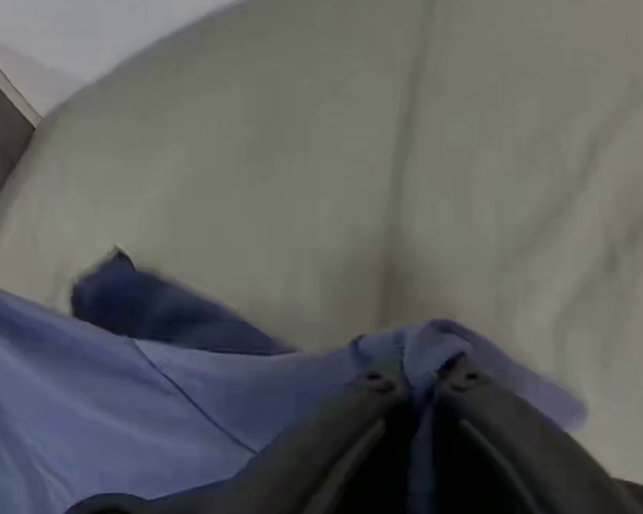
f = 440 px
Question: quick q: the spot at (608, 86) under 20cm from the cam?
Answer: Nope

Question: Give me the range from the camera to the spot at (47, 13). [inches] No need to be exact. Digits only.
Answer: 35

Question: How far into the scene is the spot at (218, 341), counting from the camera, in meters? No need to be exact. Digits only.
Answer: 0.36

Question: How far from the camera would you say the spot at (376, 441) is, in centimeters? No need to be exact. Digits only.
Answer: 8

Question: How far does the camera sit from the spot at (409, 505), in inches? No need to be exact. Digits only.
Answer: 4

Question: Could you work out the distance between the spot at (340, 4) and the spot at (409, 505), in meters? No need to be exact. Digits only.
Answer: 0.68

